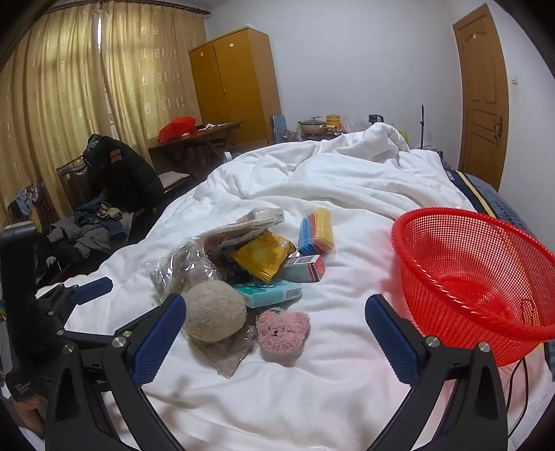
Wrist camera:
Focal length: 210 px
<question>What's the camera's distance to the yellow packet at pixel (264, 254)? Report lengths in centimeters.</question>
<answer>roughly 27.8 centimeters</answer>
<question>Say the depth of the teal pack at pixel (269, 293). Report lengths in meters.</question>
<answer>roughly 0.228 meters</answer>
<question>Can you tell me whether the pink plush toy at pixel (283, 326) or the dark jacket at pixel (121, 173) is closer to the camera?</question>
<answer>the pink plush toy</answer>
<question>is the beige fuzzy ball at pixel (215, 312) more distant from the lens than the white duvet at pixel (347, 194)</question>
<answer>no</answer>
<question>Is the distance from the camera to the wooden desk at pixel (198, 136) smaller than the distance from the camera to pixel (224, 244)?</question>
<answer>no</answer>
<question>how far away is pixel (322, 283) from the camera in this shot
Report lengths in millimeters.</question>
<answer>roughly 261 millimeters</answer>
